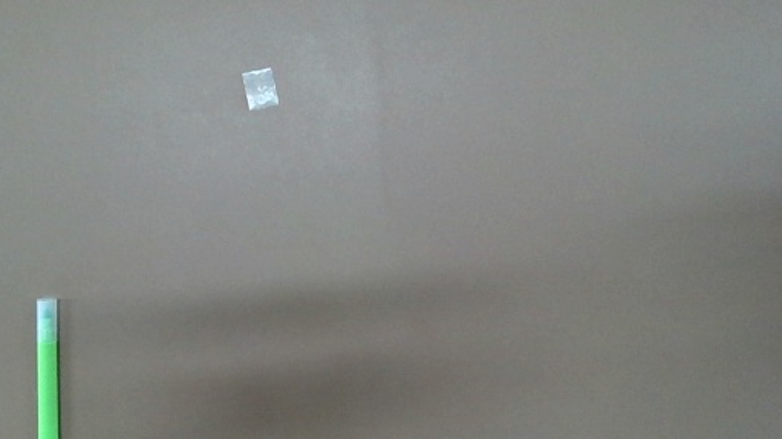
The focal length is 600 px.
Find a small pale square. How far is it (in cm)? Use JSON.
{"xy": [260, 89], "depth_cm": 46.5}
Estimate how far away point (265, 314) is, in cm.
48.9
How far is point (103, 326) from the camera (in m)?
0.487
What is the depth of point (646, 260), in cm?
49.0
